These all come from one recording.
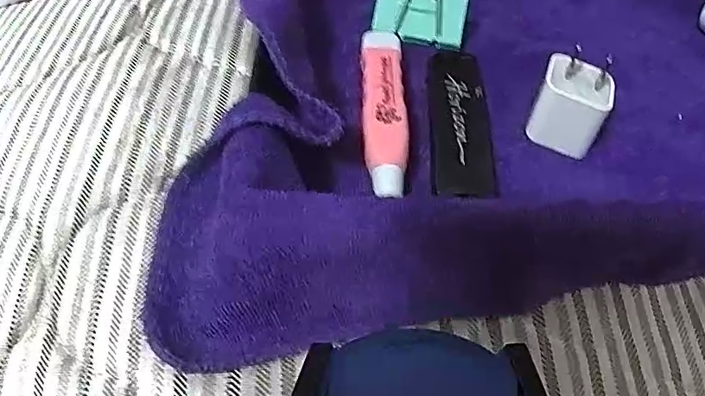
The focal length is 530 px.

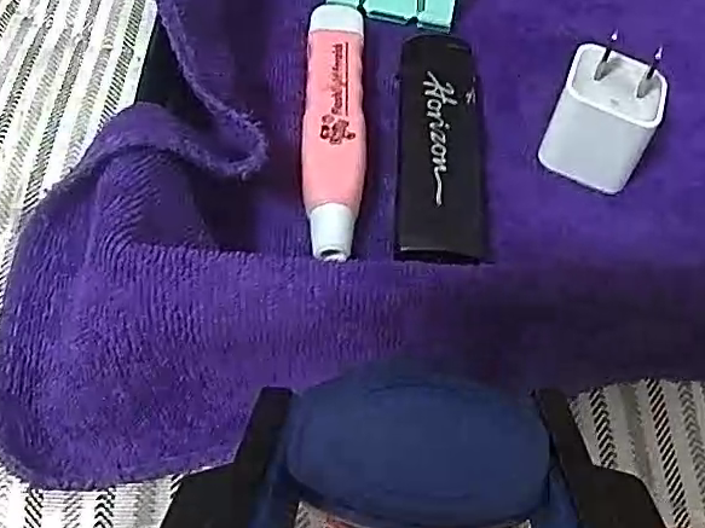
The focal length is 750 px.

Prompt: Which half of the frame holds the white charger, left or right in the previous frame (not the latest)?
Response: Right.

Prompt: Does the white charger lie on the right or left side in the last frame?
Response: Right.

